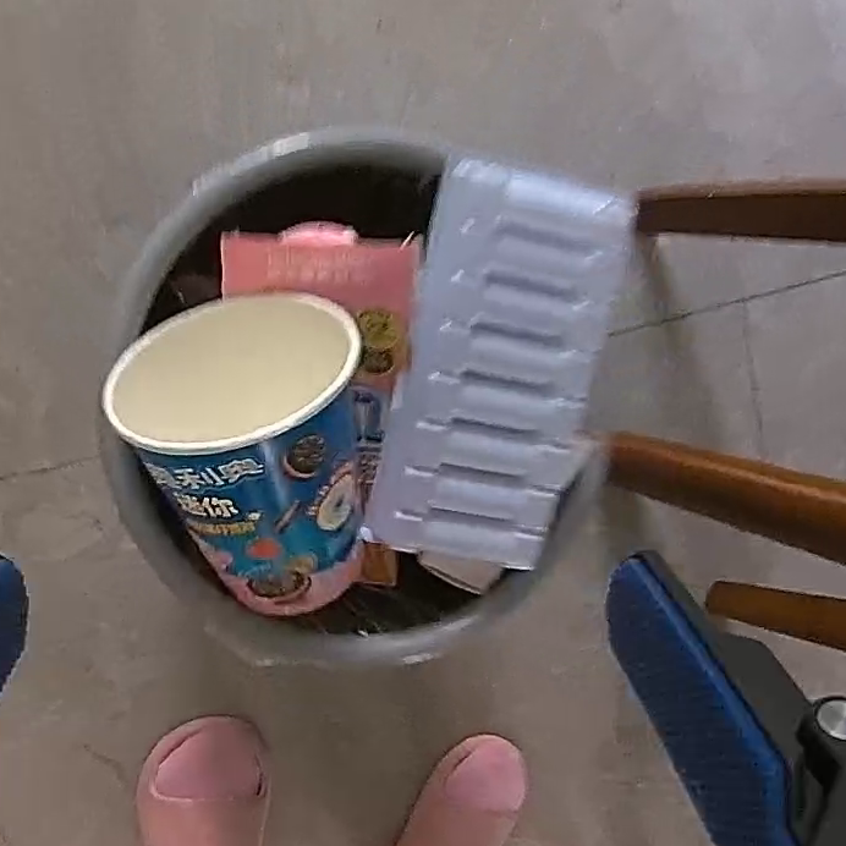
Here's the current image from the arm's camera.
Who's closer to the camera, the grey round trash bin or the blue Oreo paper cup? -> the blue Oreo paper cup
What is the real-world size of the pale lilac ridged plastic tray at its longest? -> 156 mm
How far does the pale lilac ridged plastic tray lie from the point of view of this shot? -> 276 mm
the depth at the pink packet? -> 291 mm
